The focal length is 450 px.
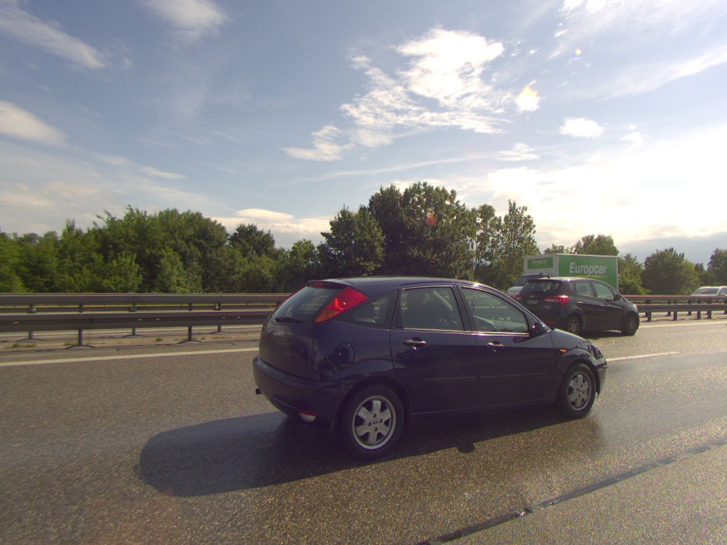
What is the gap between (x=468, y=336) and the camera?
13.9 feet

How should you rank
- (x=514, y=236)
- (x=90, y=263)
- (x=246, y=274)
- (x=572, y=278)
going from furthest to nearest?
(x=514, y=236) > (x=90, y=263) > (x=246, y=274) > (x=572, y=278)

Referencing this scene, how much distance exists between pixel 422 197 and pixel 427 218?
6045 mm

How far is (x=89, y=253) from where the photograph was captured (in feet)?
161

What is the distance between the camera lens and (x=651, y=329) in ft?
44.8

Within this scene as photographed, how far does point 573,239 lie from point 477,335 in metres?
70.1

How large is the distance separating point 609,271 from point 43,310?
98.8 feet

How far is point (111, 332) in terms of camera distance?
1087 centimetres

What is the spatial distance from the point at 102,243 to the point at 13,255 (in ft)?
32.7

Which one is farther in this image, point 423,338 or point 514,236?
point 514,236

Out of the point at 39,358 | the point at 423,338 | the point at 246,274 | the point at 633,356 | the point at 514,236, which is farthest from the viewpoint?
the point at 514,236

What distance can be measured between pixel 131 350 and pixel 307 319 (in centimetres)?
607

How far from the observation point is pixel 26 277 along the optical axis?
148 feet

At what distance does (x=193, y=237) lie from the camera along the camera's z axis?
56.5 m

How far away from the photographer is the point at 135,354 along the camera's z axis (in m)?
7.99

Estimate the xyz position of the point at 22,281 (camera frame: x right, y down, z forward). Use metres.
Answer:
(-33.36, 0.81, 45.44)

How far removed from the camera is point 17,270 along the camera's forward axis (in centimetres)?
4502

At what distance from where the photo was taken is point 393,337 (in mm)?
3797

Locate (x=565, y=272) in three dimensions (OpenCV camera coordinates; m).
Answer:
(12.50, 0.00, 27.73)

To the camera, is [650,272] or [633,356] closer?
[633,356]

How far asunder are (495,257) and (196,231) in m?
36.5

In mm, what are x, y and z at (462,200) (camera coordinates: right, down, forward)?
(10392, -7206, 47284)

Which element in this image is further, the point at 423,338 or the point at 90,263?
the point at 90,263
